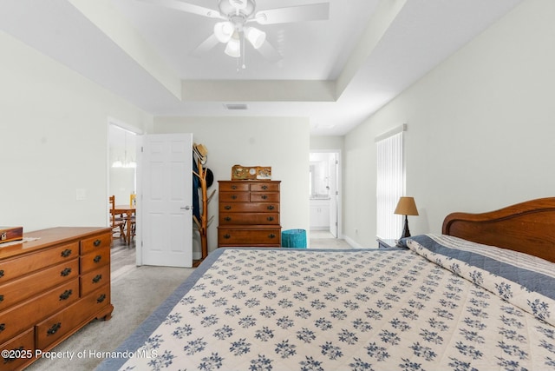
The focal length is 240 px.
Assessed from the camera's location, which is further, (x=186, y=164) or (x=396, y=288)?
(x=186, y=164)

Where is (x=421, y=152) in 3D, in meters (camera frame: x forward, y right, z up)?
(2.65, 1.62, 0.37)

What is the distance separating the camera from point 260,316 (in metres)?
1.00

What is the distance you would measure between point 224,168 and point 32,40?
8.74 feet

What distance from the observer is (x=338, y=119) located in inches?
170

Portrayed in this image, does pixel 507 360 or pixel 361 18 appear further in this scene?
pixel 361 18

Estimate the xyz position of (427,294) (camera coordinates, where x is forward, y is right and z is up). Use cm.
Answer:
(119, 76, -55)

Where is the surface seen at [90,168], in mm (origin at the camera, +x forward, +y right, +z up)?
(2736, -2167, 201)

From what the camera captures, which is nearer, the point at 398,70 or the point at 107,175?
the point at 398,70

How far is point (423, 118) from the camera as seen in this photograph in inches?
102

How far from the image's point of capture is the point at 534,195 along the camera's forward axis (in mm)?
1479

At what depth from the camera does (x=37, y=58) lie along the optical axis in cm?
213

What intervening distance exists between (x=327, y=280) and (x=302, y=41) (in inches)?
94.0

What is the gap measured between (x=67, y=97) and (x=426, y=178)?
389 centimetres

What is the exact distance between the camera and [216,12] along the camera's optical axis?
5.19 feet

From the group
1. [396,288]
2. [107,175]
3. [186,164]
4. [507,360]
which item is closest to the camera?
[507,360]

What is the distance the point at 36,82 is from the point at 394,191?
13.5 ft

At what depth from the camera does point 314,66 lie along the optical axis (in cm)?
306

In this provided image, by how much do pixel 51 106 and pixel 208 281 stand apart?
238 cm

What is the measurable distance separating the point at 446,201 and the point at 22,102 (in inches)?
154

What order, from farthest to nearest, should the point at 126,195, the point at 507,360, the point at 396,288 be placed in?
the point at 126,195, the point at 396,288, the point at 507,360

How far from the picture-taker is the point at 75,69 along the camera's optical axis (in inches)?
97.0

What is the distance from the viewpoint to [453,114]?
7.07ft
